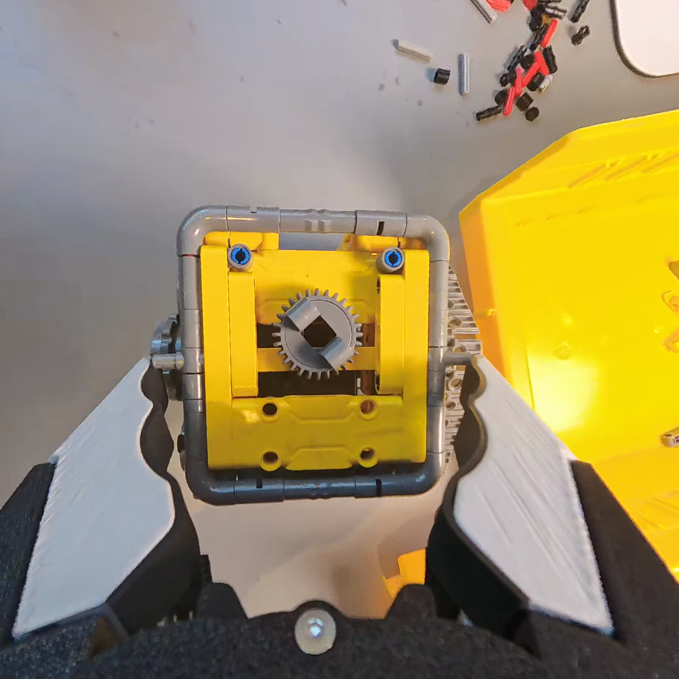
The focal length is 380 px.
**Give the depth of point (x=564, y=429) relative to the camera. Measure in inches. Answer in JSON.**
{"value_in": 11.3}

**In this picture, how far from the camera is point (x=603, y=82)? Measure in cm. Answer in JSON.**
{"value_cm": 29.8}

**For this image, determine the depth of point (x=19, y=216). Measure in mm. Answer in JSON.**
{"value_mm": 231}

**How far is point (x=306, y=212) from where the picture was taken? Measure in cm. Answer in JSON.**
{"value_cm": 12.2}

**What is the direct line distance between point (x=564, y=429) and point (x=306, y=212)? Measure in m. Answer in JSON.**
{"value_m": 0.263}

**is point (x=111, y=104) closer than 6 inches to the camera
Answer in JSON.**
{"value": false}

